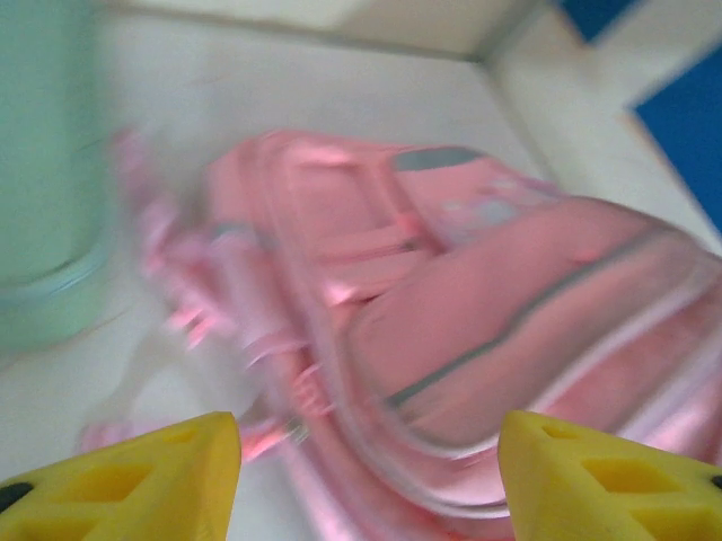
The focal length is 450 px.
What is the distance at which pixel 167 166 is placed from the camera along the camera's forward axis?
0.370 m

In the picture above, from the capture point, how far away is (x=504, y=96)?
77.1cm

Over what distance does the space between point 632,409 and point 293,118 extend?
1.307ft

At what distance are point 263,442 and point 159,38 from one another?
0.393 metres

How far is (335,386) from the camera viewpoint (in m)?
0.295

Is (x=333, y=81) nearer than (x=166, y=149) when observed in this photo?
No

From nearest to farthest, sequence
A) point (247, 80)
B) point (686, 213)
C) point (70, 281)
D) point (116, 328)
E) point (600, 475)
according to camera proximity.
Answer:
point (600, 475), point (70, 281), point (116, 328), point (247, 80), point (686, 213)

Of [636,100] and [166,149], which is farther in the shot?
[636,100]

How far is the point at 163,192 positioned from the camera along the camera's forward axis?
357 millimetres

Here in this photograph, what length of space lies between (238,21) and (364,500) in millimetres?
509

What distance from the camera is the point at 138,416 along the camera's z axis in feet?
0.920

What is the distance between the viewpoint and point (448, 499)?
257 millimetres

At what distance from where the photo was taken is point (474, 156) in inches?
19.81

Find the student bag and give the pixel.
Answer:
[474, 304]

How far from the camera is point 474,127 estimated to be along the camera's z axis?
656 millimetres

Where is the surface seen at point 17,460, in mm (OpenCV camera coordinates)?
(-190, 105, 243)

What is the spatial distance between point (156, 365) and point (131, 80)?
0.857ft

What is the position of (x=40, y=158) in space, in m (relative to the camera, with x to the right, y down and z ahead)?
(-0.171, -0.059, 0.234)
